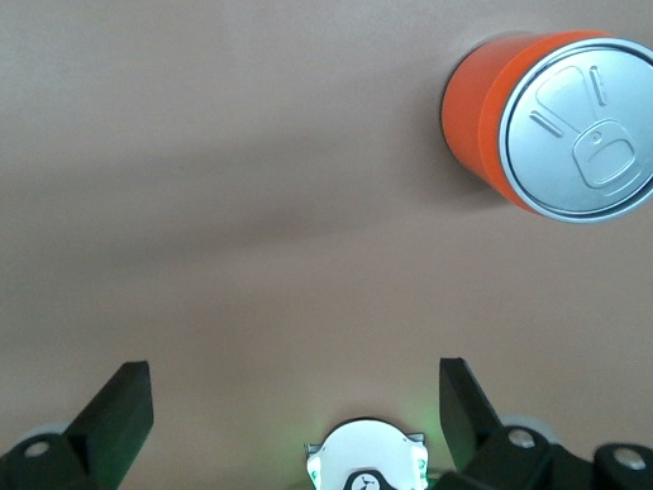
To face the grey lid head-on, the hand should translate two hundred forty-five millimetres right and eighty-three millimetres up.
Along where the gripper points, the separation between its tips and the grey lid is two hundred sixty-nine millimetres.
